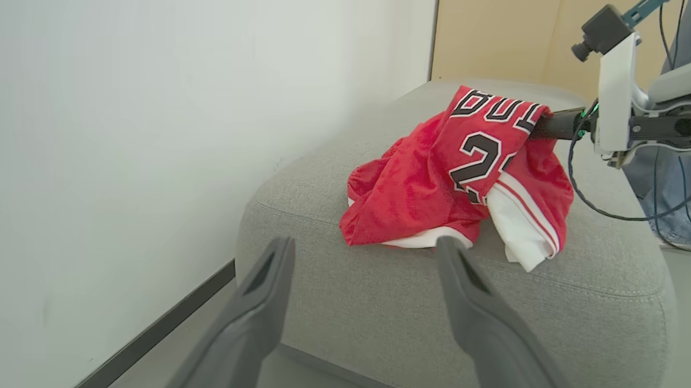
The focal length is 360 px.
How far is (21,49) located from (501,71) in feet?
6.601

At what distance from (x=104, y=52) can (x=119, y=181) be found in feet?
0.644

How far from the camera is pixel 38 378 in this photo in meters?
0.524

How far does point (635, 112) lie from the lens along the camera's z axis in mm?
273

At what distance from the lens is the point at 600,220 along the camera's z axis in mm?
392

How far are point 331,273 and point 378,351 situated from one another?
120 mm

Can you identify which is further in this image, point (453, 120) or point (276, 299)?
point (453, 120)

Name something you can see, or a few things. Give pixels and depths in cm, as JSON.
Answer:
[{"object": "tan wooden panel", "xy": [497, 9], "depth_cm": 186.1}, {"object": "white wall", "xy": [89, 90], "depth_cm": 53.9}]

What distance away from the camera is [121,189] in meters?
0.606

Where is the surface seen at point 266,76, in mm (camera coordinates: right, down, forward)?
(-181, -273, 853)

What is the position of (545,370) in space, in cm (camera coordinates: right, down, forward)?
(3.6, 3.2, 5.9)

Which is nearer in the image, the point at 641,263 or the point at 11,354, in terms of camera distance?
the point at 641,263

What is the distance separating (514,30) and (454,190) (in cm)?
189.2

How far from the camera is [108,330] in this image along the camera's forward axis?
617 millimetres

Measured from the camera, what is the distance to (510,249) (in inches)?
13.38

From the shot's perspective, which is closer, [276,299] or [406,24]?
[276,299]

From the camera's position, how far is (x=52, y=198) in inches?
20.32

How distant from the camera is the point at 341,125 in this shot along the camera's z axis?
1227 millimetres
